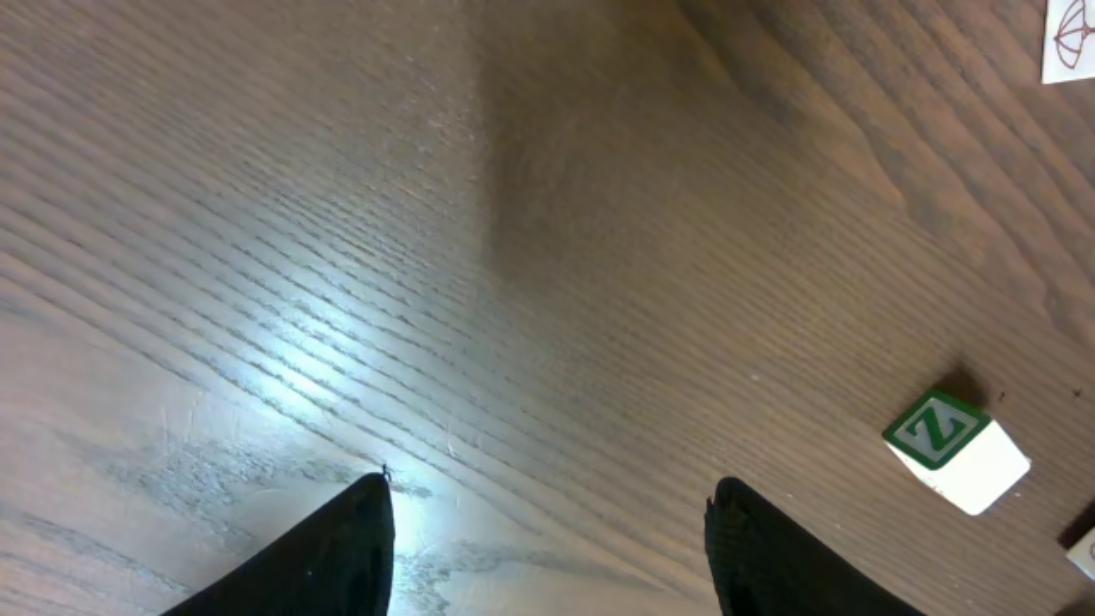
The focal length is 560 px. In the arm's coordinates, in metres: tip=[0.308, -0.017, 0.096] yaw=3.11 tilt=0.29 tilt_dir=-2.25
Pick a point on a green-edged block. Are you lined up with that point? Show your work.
Green-edged block: pixel (941, 425)
Spot straight below the gripper: (496, 336)
Error right in the picture ≈ 0.173 m
Error up in the picture ≈ -0.038 m
Picture right, in the arm's axes = (cos(yaw), sin(yaw)) = (cos(3.11), sin(3.11)) = (-1.000, 0.032)
Picture up, in the arm's axes = (-sin(yaw), cos(yaw)) = (-0.032, -1.000)
Move = error right × picture right + error up × picture up = 0.173 × (-1.000, 0.032) + (-0.038) × (-0.032, -1.000) = (-0.172, 0.044) m
Goal = tip + move = (0.308, -0.017) + (-0.172, 0.044) = (0.136, 0.027) m
Length of the move = √((-0.172)² + 0.044²) = 0.178 m
Lined up (within 0.02 m)? 0.178 ≥ 0.02, so no
